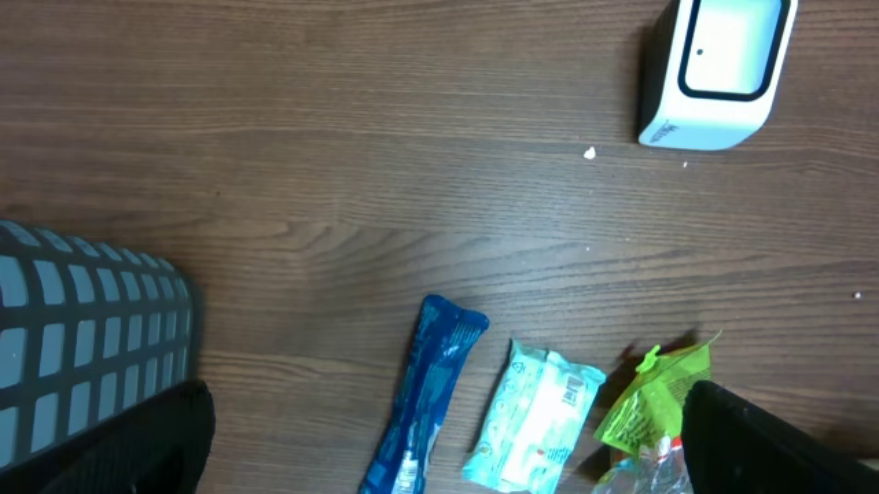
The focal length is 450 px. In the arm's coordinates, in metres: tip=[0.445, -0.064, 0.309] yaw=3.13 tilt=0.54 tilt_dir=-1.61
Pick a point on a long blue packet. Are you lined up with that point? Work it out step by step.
Long blue packet: pixel (453, 327)
Going straight down, the gripper lands at: (435, 316)
Error right in the picture ≈ 0.016 m
Error up in the picture ≈ -0.009 m
Picture right, in the arm's axes = (cos(yaw), sin(yaw)) = (cos(3.13), sin(3.13)) = (-1.000, 0.012)
Picture up, in the arm's axes = (-sin(yaw), cos(yaw)) = (-0.012, -1.000)
Move = error right × picture right + error up × picture up = 0.016 × (-1.000, 0.012) + (-0.009) × (-0.012, -1.000) = (-0.016, 0.009) m
Target = tip + move = (0.445, -0.064) + (-0.016, 0.009) = (0.429, -0.055) m
Length of the move = √((-0.016)² + 0.009²) = 0.018 m
Lined up (within 0.02 m)? 0.018 < 0.02, so yes
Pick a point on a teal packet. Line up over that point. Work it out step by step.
Teal packet: pixel (547, 389)
Going straight down, the gripper lands at: (435, 316)
Error right in the picture ≈ 0.095 m
Error up in the picture ≈ -0.060 m
Picture right, in the arm's axes = (cos(yaw), sin(yaw)) = (cos(3.13), sin(3.13)) = (-1.000, 0.012)
Picture up, in the arm's axes = (-sin(yaw), cos(yaw)) = (-0.012, -1.000)
Move = error right × picture right + error up × picture up = 0.095 × (-1.000, 0.012) + (-0.060) × (-0.012, -1.000) = (-0.094, 0.061) m
Target = tip + move = (0.445, -0.064) + (-0.094, 0.061) = (0.351, -0.003) m
Length of the move = √((-0.094)² + 0.061²) = 0.112 m
Lined up to begin with (within 0.02 m)? 0.112 ≥ 0.02, so no
